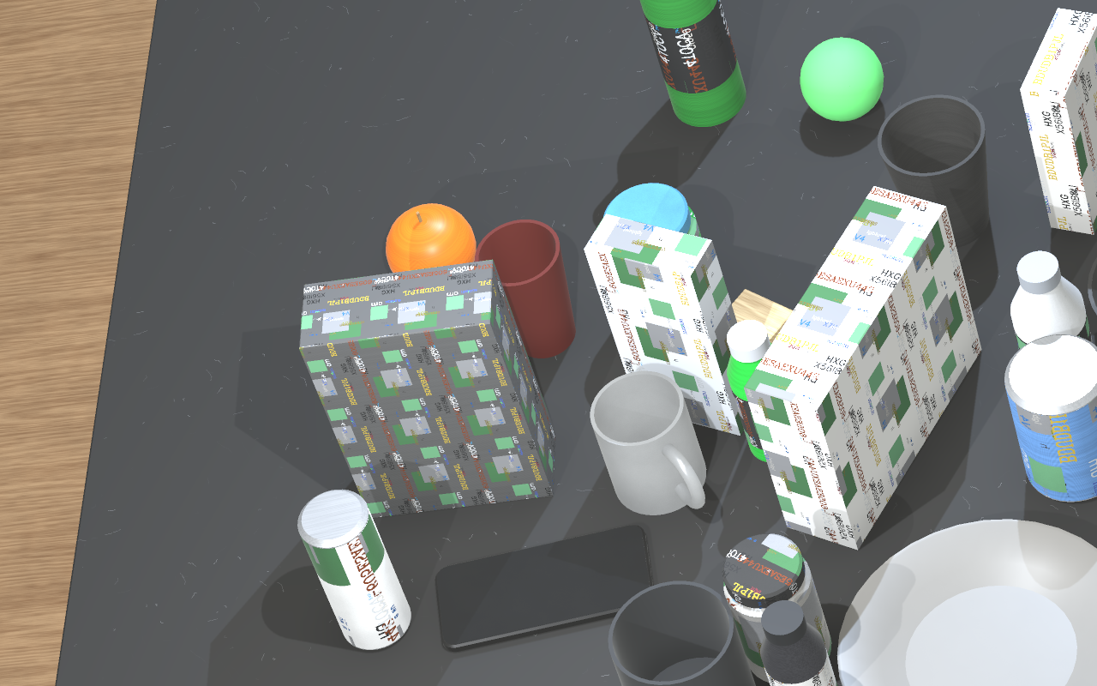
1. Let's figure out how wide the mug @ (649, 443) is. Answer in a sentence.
It's about 0.07 m across.
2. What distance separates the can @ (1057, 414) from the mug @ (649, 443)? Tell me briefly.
Close to 0.31 m.
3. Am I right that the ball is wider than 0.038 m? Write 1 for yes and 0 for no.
1
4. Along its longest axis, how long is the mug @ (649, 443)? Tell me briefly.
around 0.11 m
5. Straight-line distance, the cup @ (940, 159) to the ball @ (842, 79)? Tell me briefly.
Looks like 0.11 m.
